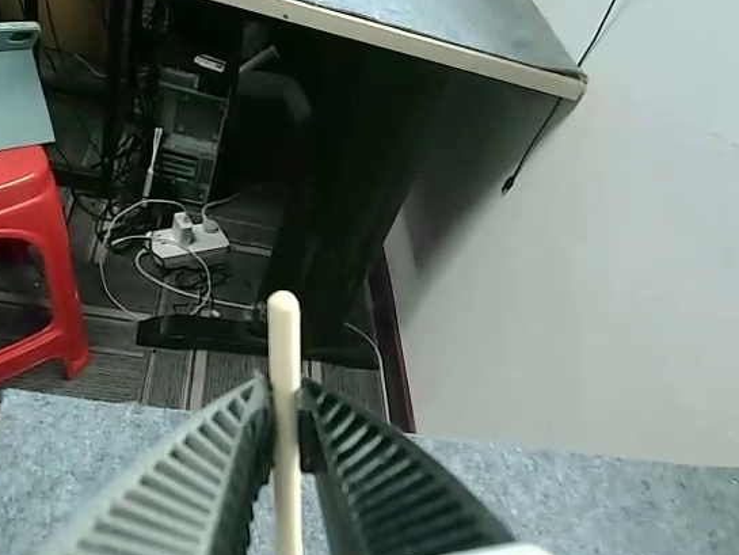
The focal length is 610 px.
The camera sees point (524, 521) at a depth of 13.5 inches.
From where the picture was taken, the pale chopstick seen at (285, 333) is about 4.9 inches away.
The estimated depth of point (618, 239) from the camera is 28.7 inches.
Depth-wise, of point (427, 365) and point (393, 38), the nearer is point (393, 38).
